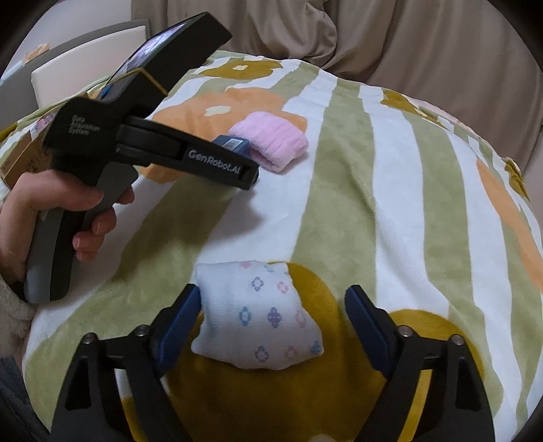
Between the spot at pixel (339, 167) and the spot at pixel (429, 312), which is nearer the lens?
spot at pixel (429, 312)

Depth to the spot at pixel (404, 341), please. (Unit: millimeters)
62

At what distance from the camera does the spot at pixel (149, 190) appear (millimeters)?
191

